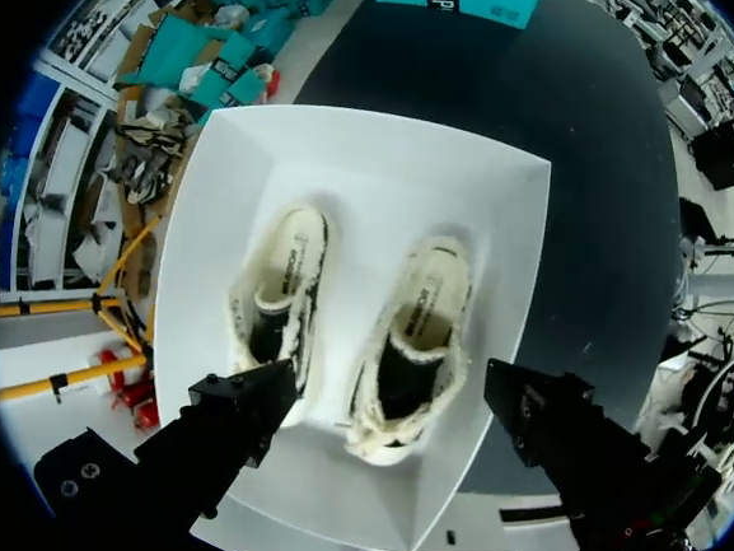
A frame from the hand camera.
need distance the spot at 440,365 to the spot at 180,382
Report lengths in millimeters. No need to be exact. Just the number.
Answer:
281
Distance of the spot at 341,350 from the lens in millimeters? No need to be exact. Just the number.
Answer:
303
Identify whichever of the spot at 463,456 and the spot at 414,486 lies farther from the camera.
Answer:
spot at 414,486
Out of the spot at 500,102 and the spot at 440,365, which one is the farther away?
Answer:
spot at 500,102
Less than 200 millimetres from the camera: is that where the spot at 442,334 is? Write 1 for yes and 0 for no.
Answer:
0
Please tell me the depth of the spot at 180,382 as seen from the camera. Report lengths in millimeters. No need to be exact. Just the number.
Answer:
232
